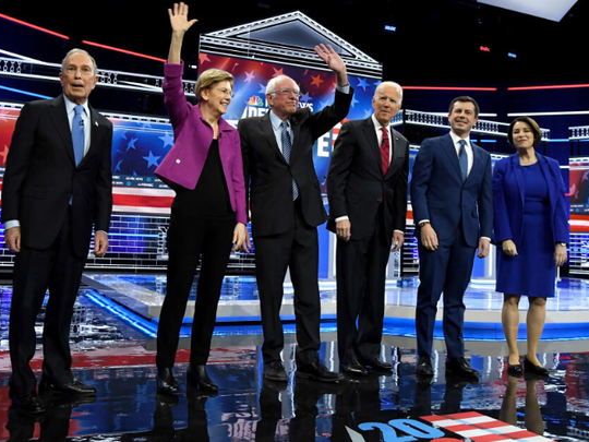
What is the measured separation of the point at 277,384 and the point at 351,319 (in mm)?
573

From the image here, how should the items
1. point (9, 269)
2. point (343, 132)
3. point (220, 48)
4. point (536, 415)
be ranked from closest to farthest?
point (536, 415)
point (343, 132)
point (220, 48)
point (9, 269)

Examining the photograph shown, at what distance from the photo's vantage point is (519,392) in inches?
106

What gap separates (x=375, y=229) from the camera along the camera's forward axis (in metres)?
2.98

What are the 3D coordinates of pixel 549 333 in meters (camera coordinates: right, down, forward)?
(2.34, 1.03, 4.97)

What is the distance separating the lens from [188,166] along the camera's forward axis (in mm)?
2394

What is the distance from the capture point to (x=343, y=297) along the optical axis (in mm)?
2937

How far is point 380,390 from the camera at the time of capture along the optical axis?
260 centimetres

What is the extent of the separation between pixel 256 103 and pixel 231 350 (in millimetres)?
3793

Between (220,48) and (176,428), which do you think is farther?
(220,48)

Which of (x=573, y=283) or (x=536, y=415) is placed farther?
(x=573, y=283)

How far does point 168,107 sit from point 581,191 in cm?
1270

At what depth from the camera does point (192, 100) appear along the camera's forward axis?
36.6 feet

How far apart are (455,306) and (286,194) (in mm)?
1222

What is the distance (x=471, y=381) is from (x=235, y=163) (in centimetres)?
172

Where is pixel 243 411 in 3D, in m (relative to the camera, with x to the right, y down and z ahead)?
(-0.21, 0.78, 2.17)

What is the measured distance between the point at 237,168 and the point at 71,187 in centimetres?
74

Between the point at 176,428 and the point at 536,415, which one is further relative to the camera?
the point at 536,415

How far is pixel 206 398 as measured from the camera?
92.4 inches

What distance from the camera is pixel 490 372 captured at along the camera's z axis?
3.16m

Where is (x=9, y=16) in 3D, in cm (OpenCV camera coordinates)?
(-581, -416, 1074)

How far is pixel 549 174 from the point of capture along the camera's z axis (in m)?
3.32

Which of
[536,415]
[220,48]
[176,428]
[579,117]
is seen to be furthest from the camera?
[579,117]
